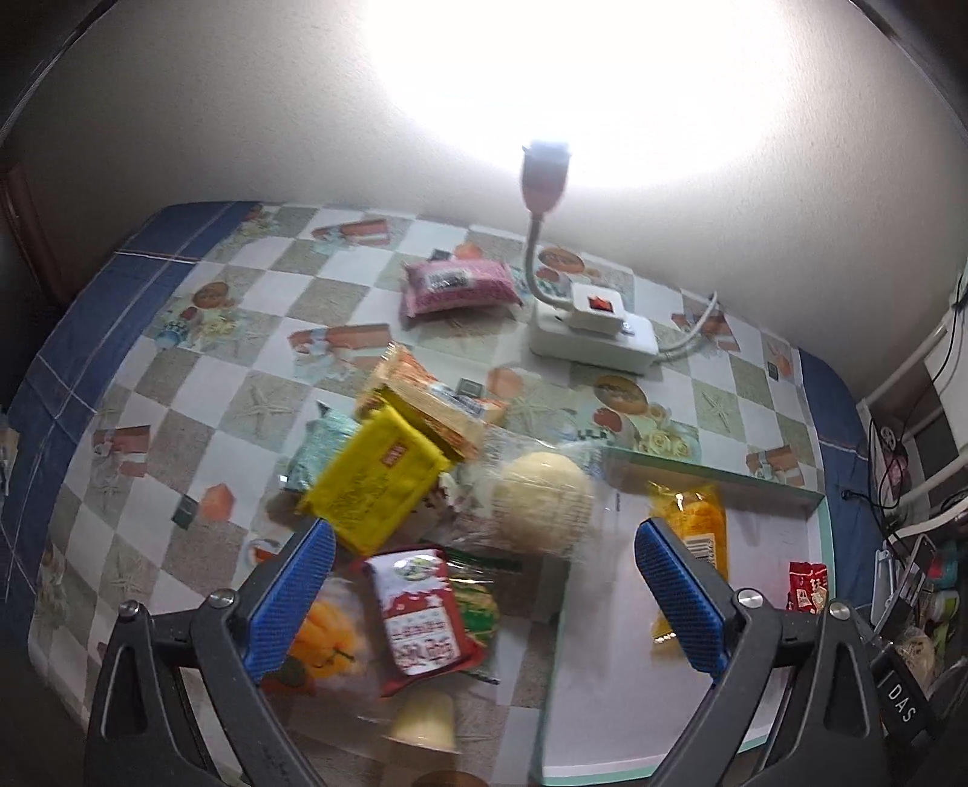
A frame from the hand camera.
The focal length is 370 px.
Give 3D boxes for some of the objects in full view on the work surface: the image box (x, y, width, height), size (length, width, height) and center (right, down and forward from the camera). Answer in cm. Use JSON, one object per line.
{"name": "pink snack package", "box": [402, 259, 120, 59], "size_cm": [10.3, 5.1, 3.5], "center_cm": [-2.0, -9.0, 32.5]}

